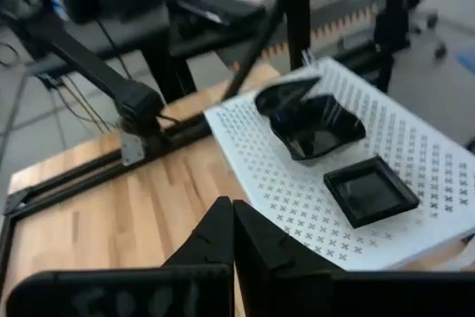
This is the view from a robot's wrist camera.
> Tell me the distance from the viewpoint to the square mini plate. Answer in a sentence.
In this image, the depth of the square mini plate is roughly 28.3 centimeters.
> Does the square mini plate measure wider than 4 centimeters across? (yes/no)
yes
